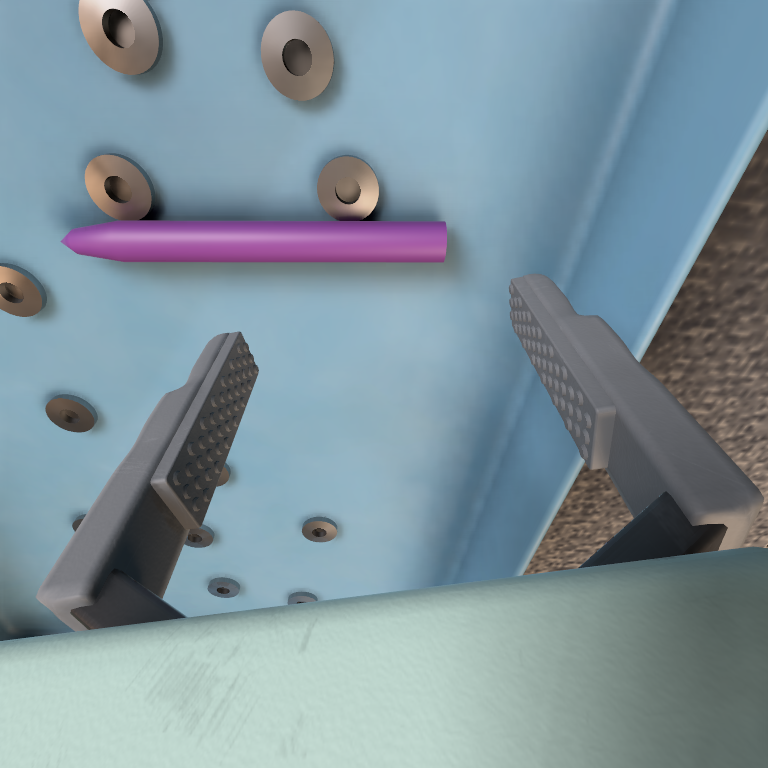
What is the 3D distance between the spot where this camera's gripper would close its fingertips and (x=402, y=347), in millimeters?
84

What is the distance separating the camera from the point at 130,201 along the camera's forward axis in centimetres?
17.0

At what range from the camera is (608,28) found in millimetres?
145

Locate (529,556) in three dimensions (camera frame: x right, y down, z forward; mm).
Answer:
(73, 86, 218)

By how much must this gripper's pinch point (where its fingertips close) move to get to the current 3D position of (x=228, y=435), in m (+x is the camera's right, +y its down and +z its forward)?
(-0.038, 0.031, -0.020)

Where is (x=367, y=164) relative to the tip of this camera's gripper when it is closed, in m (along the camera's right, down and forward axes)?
(-0.004, -0.066, 0.031)

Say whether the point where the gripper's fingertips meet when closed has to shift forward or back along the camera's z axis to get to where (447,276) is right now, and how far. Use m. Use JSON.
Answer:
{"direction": "forward", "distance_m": 0.062}

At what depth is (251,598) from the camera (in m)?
0.357

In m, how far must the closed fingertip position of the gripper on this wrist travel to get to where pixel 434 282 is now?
0.074

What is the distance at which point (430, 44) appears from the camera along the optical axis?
147mm

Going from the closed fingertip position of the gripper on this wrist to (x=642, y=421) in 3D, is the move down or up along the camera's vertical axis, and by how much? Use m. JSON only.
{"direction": "down", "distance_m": 0.023}

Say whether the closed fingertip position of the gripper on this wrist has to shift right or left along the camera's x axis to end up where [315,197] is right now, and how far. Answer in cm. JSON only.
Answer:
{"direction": "left", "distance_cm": 2.5}

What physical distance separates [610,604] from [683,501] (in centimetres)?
3.2

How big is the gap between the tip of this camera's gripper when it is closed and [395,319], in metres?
0.076

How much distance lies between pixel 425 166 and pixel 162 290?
127mm

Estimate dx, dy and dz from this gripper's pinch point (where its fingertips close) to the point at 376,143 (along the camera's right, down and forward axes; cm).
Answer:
(-0.1, -7.3, 3.0)

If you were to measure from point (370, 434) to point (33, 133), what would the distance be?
194mm

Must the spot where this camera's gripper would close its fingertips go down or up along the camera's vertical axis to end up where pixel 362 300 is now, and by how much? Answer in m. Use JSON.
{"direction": "up", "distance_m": 0.021}

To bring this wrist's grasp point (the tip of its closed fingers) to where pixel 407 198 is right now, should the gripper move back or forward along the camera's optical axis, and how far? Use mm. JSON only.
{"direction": "forward", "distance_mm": 42}

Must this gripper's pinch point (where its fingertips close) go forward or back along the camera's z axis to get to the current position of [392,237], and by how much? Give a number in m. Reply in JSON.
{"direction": "forward", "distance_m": 0.036}
